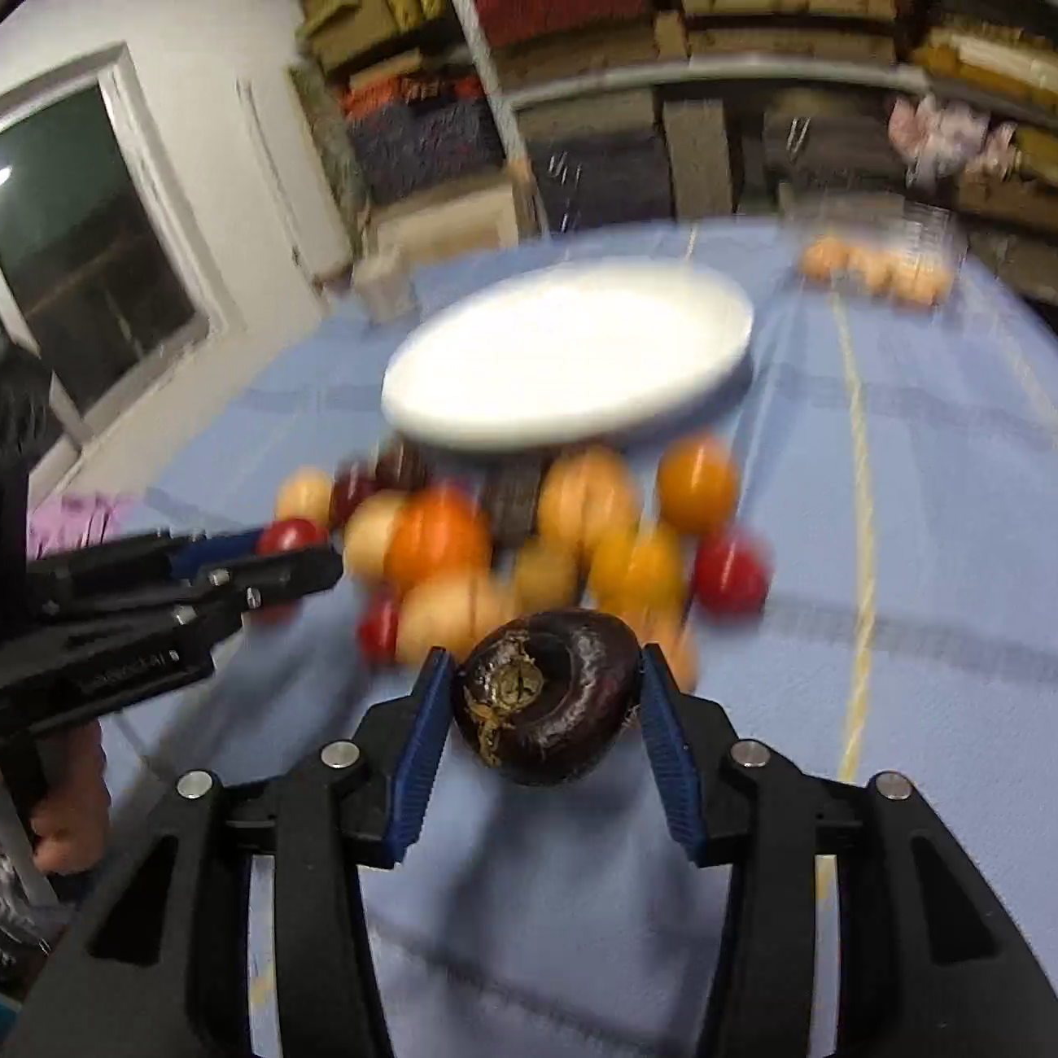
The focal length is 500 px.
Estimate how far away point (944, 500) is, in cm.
18.8
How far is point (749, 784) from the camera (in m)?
0.066
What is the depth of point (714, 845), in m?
0.059
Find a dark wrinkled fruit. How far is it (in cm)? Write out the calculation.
Location: (547, 697)
Opposite edges: (496, 768), (598, 612)
Apparent size = sqrt((598 - 496)^2 + (768 - 612)^2) = 186 px
True size ≈ 4.3 cm
Depth = focal length * true size / apparent size = 500 * 4.3 / 186 = 11.6 cm
